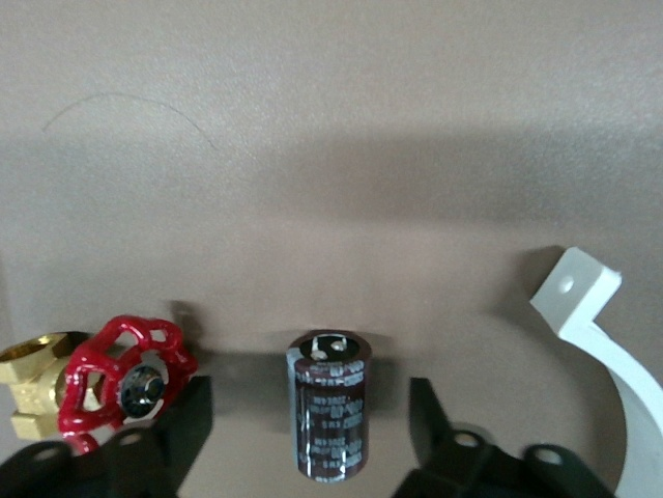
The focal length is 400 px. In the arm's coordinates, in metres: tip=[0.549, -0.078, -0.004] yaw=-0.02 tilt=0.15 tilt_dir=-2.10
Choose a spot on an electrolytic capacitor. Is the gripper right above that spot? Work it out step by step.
Electrolytic capacitor: at (328, 405)
Spot straight below the gripper: (309, 405)
Error right in the picture ≈ 0.011 m
Error up in the picture ≈ 0.018 m
Picture right, in the arm's axes = (cos(yaw), sin(yaw)) = (cos(-0.02), sin(-0.02)) = (1.000, -0.020)
Picture up, in the arm's axes = (-sin(yaw), cos(yaw)) = (0.020, 1.000)
Move = error right · picture right + error up · picture up = 0.011 · (1.000, -0.020) + 0.018 · (0.020, 1.000) = (0.011, 0.018) m
New position = tip + move = (0.549, -0.078) + (0.011, 0.018) = (0.560, -0.060) m
Distance to move = √(0.011² + 0.018²) = 0.021 m
Lined up (within 0.02 m)? 0.021 ≥ 0.02, so no
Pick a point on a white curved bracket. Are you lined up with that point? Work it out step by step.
White curved bracket: at (595, 342)
Spot straight below the gripper: (309, 405)
Error right in the picture ≈ 0.094 m
Error up in the picture ≈ 0.041 m
Picture right, in the arm's axes = (cos(yaw), sin(yaw)) = (cos(-0.02), sin(-0.02)) = (1.000, -0.020)
Picture up, in the arm's axes = (-sin(yaw), cos(yaw)) = (0.020, 1.000)
Move = error right · picture right + error up · picture up = 0.094 · (1.000, -0.020) + 0.041 · (0.020, 1.000) = (0.095, 0.039) m
New position = tip + move = (0.549, -0.078) + (0.095, 0.039) = (0.644, -0.039) m
Distance to move = √(0.095² + 0.039²) = 0.103 m
Lined up (within 0.02 m)? 0.103 ≥ 0.02, so no
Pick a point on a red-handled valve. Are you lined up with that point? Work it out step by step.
Red-handled valve: at (123, 369)
Spot straight below the gripper: (309, 405)
Error right in the picture ≈ -0.056 m
Error up in the picture ≈ 0.033 m
Picture right, in the arm's axes = (cos(yaw), sin(yaw)) = (cos(-0.02), sin(-0.02)) = (1.000, -0.020)
Picture up, in the arm's axes = (-sin(yaw), cos(yaw)) = (0.020, 1.000)
Move = error right · picture right + error up · picture up = -0.056 · (1.000, -0.020) + 0.033 · (0.020, 1.000) = (-0.055, 0.034) m
New position = tip + move = (0.549, -0.078) + (-0.055, 0.034) = (0.494, -0.044) m
Distance to move = √((-0.055)² + 0.034²) = 0.065 m
Lined up (within 0.02 m)? 0.065 ≥ 0.02, so no
